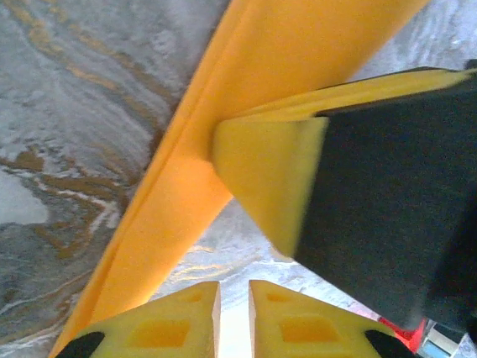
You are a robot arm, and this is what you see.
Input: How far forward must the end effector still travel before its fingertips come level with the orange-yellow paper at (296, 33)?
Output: 4.3 centimeters
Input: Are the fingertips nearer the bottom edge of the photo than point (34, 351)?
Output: No
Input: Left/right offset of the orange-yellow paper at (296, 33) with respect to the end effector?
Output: Right: 1.9 centimeters
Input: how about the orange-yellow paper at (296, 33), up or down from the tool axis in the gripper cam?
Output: Up
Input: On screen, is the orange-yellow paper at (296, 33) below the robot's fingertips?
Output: No
